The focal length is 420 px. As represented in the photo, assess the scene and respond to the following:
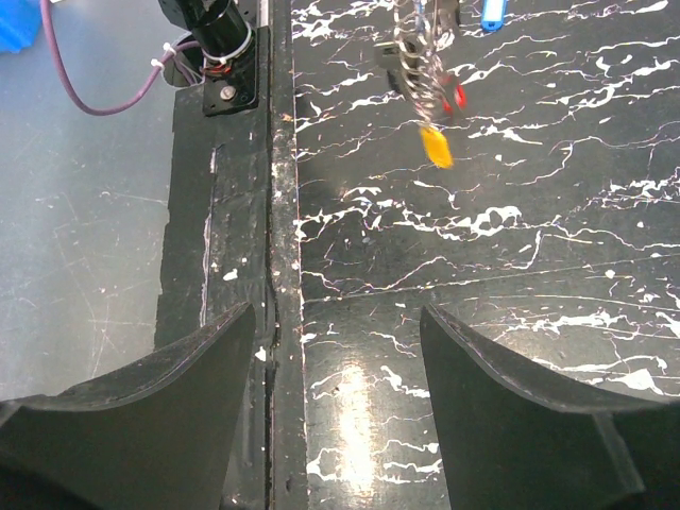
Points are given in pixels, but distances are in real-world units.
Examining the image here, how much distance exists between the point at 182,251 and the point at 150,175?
0.118m

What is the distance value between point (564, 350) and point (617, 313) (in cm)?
4.9

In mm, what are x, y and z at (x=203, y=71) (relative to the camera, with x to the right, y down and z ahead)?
(-171, -234, 517)

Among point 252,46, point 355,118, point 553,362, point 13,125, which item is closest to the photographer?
point 553,362

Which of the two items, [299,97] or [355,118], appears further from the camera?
[299,97]

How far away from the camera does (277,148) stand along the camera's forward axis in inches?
18.20

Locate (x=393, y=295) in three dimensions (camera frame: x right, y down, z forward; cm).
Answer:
(4.6, 3.2, 36.4)

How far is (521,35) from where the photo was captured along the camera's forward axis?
0.418 meters

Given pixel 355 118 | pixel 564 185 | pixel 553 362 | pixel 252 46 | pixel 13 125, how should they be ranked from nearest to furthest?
1. pixel 553 362
2. pixel 564 185
3. pixel 355 118
4. pixel 252 46
5. pixel 13 125

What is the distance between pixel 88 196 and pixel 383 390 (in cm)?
42.2

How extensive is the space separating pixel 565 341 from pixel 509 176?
0.489 ft

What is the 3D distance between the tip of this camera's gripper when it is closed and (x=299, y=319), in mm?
237

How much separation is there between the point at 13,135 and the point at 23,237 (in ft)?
0.600

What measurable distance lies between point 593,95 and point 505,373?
393mm

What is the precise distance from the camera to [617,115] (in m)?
0.365

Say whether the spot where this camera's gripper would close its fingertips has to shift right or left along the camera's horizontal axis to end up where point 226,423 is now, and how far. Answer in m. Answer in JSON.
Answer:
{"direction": "left", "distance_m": 0.030}

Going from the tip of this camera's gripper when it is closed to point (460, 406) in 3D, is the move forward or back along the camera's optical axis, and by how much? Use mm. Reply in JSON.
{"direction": "back", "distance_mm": 47}

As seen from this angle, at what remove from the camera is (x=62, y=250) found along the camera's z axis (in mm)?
486

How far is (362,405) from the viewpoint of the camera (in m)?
0.340

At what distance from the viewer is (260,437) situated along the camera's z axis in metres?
0.356

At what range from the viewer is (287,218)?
426 millimetres

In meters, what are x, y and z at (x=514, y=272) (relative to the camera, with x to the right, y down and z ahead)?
(0.144, 0.011, 0.343)

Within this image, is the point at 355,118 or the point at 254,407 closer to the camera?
the point at 254,407

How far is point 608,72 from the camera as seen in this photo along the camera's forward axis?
380 millimetres

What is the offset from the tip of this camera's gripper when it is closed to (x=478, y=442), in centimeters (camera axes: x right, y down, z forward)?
(3.1, 2.0, -6.0)

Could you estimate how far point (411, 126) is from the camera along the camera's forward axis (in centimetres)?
41.6

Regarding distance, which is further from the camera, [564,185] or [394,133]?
[394,133]
